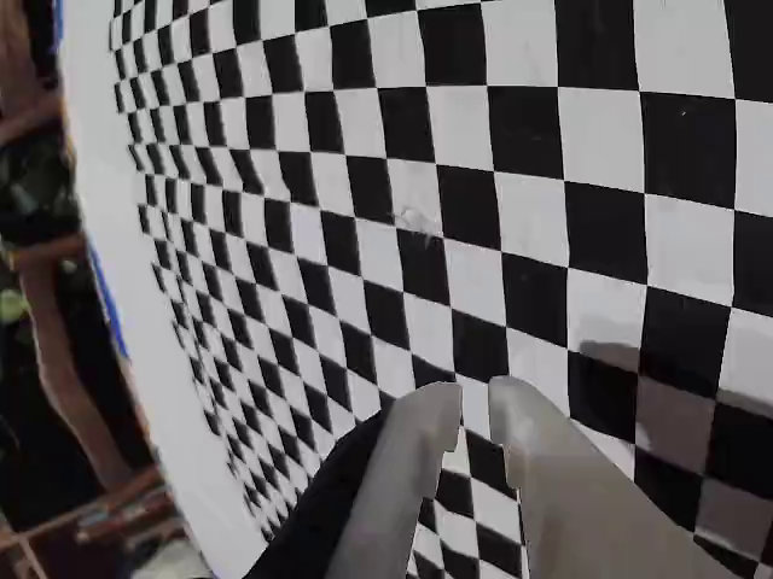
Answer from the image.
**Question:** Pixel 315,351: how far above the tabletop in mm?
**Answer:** roughly 0 millimetres

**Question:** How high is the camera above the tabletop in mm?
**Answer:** roughly 111 millimetres

